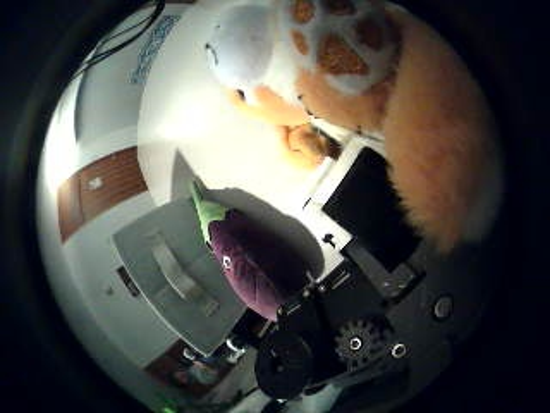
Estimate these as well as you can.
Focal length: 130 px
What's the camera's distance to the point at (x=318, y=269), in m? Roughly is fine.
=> Roughly 0.14 m.
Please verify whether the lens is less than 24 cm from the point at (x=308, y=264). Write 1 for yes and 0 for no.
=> 1
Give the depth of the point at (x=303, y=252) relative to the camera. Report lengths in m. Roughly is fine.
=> Roughly 0.14 m.
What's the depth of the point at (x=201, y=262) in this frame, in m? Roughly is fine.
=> Roughly 0.18 m.
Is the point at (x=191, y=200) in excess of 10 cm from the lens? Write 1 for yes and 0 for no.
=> 1
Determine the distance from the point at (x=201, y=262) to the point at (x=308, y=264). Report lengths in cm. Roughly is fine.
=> Roughly 16 cm.
